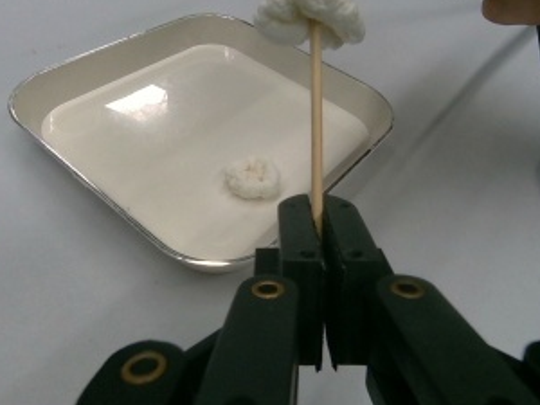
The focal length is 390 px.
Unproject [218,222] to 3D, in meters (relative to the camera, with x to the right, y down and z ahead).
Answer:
(-0.022, 0.009, 0.170)

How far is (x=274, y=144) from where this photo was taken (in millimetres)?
205

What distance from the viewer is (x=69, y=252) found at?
154 millimetres

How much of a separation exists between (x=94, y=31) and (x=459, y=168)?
246 millimetres

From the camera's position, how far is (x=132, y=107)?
0.212 meters

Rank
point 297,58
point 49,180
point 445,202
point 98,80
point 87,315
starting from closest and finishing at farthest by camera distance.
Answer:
point 87,315
point 49,180
point 445,202
point 98,80
point 297,58

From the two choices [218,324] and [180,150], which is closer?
[218,324]

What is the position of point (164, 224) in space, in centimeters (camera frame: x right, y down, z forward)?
(-4.5, 0.9, 16.6)

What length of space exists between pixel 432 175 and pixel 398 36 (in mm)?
155

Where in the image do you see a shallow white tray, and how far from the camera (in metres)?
(116,71), 0.223 metres

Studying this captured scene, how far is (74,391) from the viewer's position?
123 millimetres

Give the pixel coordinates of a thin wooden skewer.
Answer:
(315, 125)

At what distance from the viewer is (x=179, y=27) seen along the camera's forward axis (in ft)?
0.807

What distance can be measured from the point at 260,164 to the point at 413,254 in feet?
0.262

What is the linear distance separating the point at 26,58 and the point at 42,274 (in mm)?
154

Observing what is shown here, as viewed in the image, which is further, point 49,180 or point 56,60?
point 56,60

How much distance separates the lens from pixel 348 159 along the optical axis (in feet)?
0.669

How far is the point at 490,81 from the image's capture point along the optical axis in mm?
279

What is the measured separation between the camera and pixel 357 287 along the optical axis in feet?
0.242
